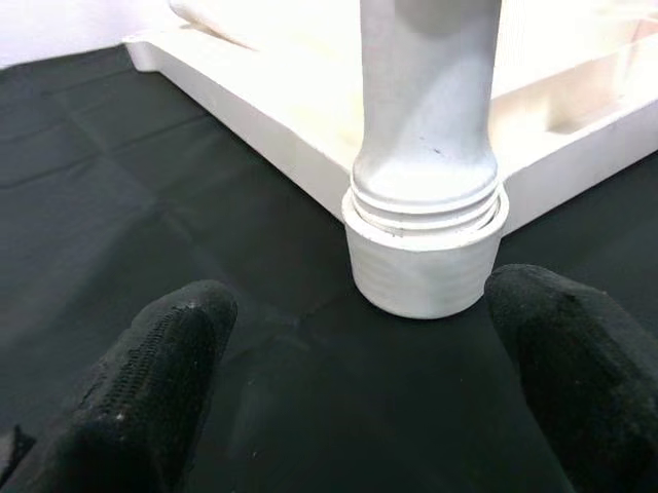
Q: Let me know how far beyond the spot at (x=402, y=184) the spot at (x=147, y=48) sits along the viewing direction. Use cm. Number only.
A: 28.2
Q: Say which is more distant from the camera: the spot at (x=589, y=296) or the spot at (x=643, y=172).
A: spot at (x=643, y=172)
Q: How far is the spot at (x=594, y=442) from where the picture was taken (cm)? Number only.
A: 6.4
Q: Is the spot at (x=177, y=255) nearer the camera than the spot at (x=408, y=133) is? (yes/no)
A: No
